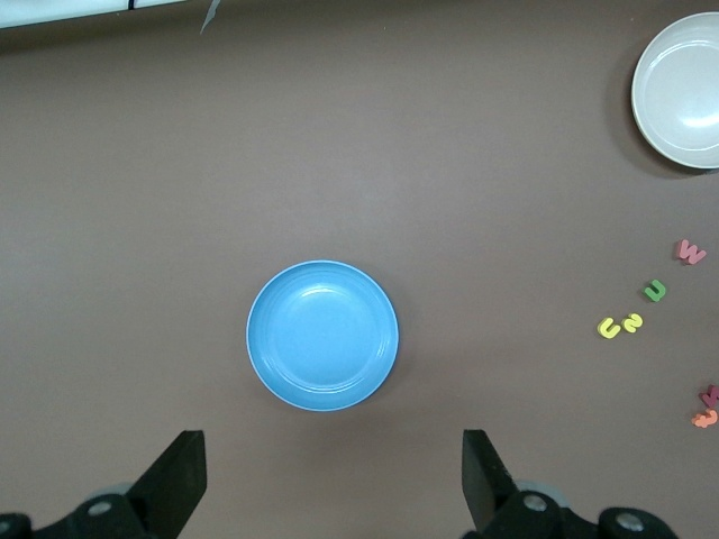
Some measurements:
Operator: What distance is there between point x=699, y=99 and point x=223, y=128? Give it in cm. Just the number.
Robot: 62.7
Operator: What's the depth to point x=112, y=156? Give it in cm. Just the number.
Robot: 58.8
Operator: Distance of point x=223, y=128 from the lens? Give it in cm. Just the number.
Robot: 58.4
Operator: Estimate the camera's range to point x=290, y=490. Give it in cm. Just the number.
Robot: 59.6
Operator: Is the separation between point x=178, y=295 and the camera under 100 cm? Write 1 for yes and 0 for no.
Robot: 1
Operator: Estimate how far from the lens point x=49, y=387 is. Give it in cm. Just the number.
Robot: 59.9
